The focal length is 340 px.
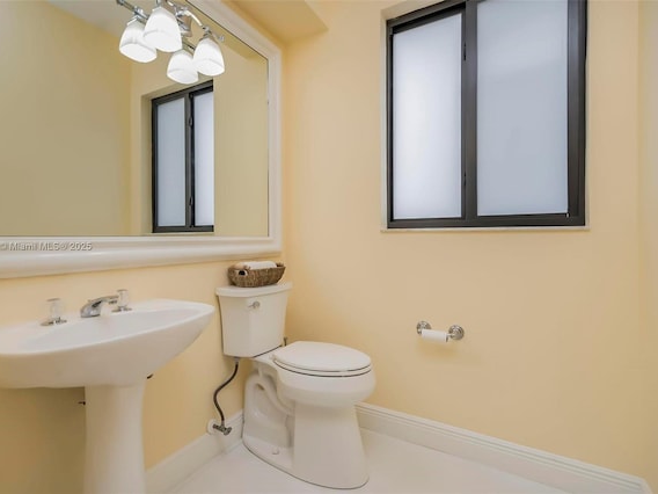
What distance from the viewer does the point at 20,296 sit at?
0.94 meters

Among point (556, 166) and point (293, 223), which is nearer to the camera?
point (556, 166)

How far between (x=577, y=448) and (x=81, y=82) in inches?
97.1

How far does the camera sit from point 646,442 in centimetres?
131

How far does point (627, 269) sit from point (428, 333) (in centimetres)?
78

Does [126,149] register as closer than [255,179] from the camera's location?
Yes

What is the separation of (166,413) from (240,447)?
0.50m

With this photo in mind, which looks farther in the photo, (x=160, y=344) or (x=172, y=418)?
(x=172, y=418)

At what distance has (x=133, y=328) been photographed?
3.57ft

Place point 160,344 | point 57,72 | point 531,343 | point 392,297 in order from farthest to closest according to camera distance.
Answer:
point 392,297 → point 531,343 → point 57,72 → point 160,344

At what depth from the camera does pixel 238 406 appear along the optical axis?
68.6 inches

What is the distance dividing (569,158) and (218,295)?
5.41ft

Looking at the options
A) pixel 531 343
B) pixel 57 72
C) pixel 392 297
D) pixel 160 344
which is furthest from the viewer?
pixel 392 297

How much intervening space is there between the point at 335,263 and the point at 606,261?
3.86ft

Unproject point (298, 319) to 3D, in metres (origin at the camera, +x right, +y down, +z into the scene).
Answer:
(-0.19, 0.43, 2.02)

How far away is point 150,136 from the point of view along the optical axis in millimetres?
1477

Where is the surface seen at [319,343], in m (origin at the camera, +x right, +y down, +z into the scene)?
(-0.05, 0.48, 1.68)

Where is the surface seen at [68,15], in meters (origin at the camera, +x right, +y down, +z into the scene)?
(-1.03, -0.91, 1.30)

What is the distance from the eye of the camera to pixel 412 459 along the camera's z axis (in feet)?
5.24

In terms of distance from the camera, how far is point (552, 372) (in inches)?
57.6

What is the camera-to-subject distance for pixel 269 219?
1982 mm

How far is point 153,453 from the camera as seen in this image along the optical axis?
131 cm

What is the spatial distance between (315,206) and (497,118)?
1004 millimetres
